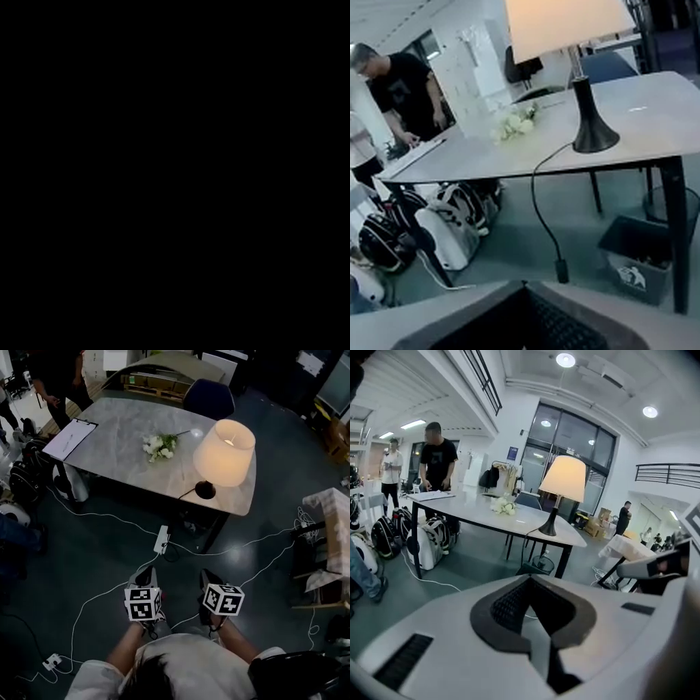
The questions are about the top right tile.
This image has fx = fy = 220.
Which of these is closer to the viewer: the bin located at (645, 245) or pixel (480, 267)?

The bin located at (645, 245) is nearer the lens.

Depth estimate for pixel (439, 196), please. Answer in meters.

Its depth is about 1.330 meters.

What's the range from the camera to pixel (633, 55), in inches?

Around 96.7 inches.

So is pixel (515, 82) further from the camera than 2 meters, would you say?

yes

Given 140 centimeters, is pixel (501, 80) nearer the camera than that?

no

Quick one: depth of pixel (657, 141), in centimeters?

Maybe 36.6 centimeters.

